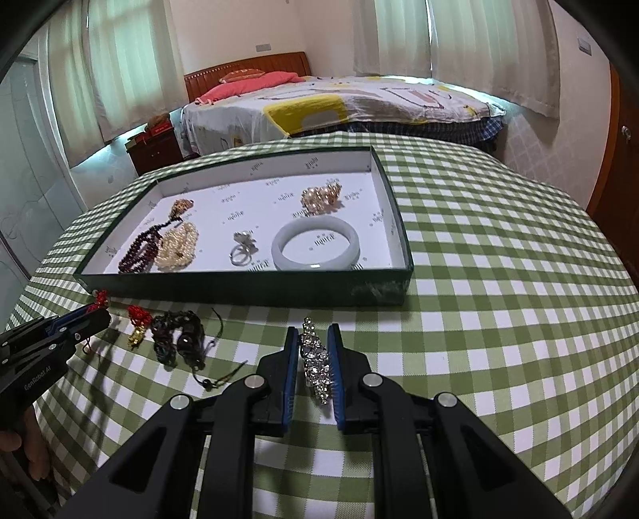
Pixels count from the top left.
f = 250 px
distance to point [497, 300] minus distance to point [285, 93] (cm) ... -54.3
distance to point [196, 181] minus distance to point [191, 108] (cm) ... -114.5
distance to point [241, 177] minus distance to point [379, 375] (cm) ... 22.9
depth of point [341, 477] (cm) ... 8.6
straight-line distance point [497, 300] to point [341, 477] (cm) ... 15.3
